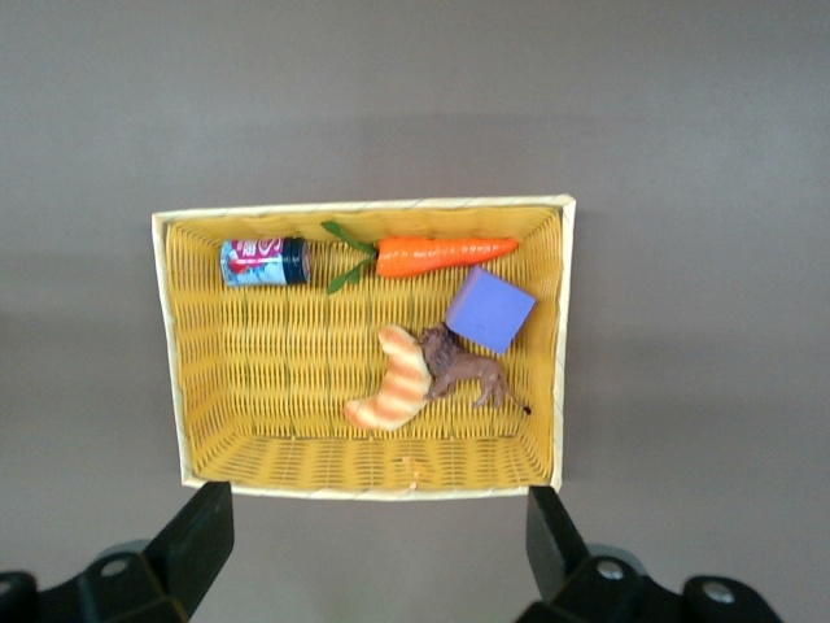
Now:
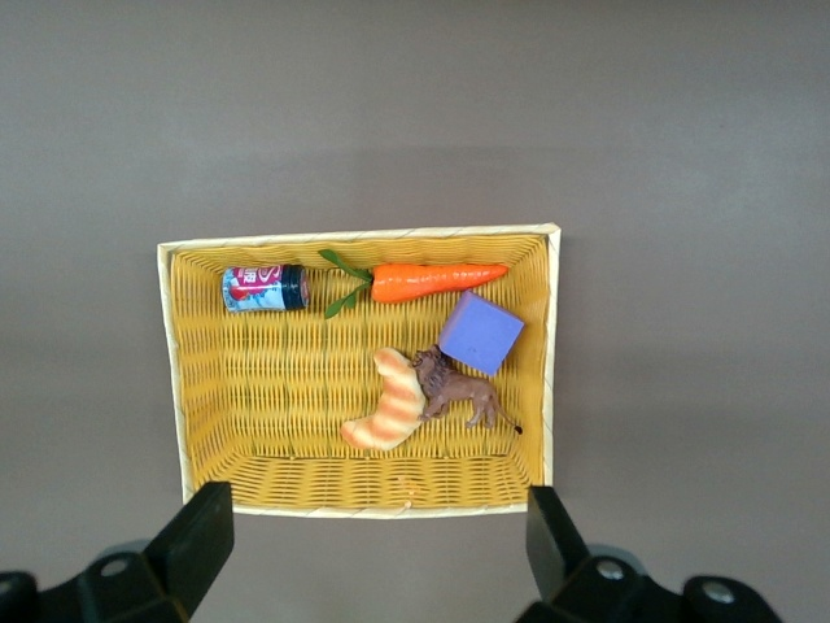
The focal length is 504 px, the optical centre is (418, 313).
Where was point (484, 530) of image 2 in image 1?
[489, 512]
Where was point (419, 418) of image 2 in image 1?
[425, 398]
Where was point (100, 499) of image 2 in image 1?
[97, 478]
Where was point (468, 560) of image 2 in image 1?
[473, 541]
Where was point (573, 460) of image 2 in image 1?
[582, 441]
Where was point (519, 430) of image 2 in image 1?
[527, 410]
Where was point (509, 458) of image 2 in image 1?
[516, 439]
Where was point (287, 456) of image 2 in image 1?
[288, 436]
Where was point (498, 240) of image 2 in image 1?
[510, 212]
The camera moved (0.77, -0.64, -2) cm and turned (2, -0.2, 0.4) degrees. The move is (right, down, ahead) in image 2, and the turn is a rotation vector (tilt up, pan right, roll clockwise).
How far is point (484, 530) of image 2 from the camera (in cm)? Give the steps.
Match in image 1: (489, 512)
Lens distortion: small
With the camera's turn undone = (489, 512) rotated by (-2, 0.2, -0.4) degrees = (493, 532)
Disparity in x = 493 - 484 = 9 px, too small to triangulate
Depth: about 57.9 cm
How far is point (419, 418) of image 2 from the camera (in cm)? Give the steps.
Match in image 1: (425, 398)
Lens distortion: small
With the camera's turn undone = (425, 398) rotated by (-2, 0.2, -0.4) degrees = (427, 416)
Disparity in x = 427 - 419 = 8 px, too small to triangulate
Depth: about 53.0 cm
